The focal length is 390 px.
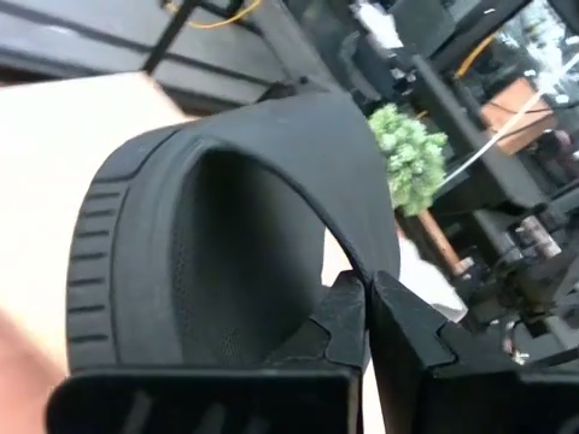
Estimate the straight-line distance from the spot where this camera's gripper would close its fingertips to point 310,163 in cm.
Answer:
3.9

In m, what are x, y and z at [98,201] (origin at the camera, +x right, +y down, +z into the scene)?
(-0.043, -0.003, 0.091)

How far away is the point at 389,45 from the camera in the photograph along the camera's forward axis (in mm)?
1893

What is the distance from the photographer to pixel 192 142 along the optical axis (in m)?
0.10

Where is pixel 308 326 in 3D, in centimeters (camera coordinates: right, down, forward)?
(0.4, 2.0, 7.1)

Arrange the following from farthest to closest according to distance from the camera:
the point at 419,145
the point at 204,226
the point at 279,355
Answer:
the point at 419,145 > the point at 204,226 > the point at 279,355

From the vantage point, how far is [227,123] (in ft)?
0.36

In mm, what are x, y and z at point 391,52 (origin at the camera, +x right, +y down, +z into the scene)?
(494, -795, 1852)

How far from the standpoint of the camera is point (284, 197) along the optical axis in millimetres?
149

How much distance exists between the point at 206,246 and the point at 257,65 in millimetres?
2664

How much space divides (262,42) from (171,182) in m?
3.06

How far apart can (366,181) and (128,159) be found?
0.265ft

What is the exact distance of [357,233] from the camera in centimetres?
11.4

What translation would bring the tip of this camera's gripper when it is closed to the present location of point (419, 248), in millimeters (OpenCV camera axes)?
(195, 33, 519)

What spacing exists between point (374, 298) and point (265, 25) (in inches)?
129.81

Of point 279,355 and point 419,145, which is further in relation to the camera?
point 419,145

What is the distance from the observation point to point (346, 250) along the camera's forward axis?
0.347ft

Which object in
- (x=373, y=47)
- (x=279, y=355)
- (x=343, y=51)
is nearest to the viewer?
(x=279, y=355)

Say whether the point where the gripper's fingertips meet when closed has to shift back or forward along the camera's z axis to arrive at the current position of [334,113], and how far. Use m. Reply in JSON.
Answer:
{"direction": "forward", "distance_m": 0.052}

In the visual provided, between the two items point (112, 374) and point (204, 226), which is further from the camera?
point (204, 226)

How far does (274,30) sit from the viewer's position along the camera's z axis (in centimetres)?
309.8

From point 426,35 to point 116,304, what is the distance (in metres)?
3.09

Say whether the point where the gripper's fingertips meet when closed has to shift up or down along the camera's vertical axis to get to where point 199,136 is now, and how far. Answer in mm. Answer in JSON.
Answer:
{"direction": "up", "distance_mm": 40}

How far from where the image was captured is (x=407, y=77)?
1.04m

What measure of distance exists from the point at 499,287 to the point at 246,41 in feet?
8.44

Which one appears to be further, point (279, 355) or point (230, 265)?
point (230, 265)

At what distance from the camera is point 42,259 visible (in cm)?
20.6
